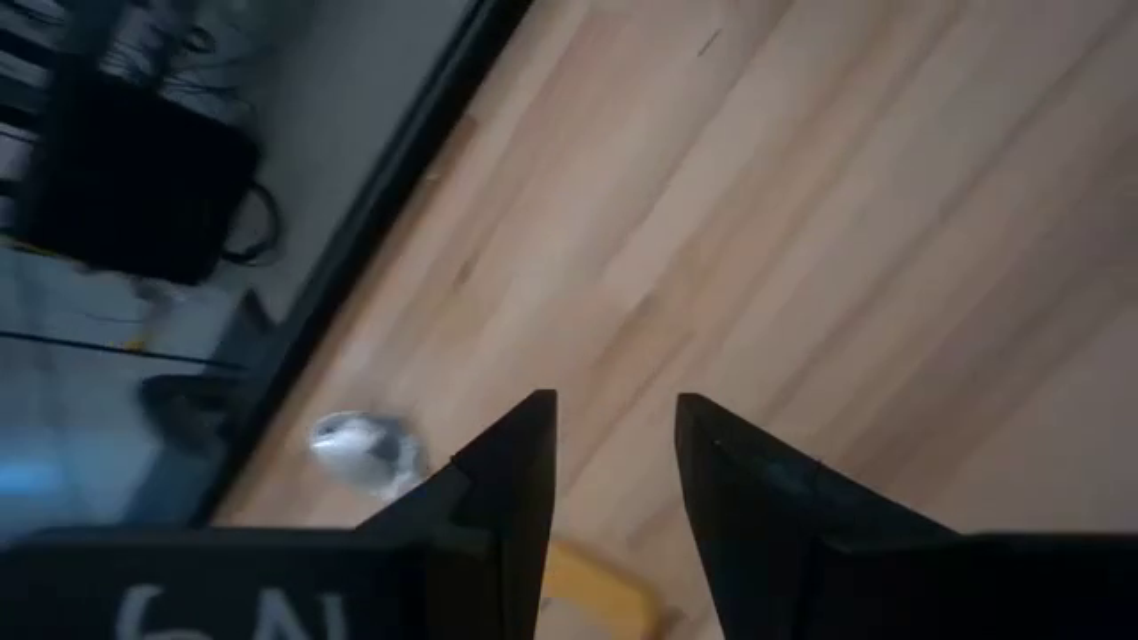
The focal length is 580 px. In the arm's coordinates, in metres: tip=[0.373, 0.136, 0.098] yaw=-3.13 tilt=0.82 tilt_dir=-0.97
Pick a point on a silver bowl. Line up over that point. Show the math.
Silver bowl: at (358, 450)
Going straight down, the gripper lands at: (763, 461)
Error right in the picture ≈ -0.197 m
Error up in the picture ≈ 0.011 m
Picture right, in the arm's axes = (cos(yaw), sin(yaw)) = (cos(-3.13), sin(-3.13)) = (-1.000, -0.012)
Picture up, in the arm's axes = (-sin(yaw), cos(yaw)) = (0.012, -1.000)
Move = error right * picture right + error up * picture up = -0.197 * (-1.000, -0.012) + 0.011 * (0.012, -1.000) = (0.197, -0.009) m
Goal = tip + move = (0.373, 0.136) + (0.197, -0.009) = (0.570, 0.127) m
Length of the move = sqrt(0.197^2 + (-0.009)^2) = 0.197 m
Lined up to begin with (within 0.02 m)? 0.197 >= 0.02, so no
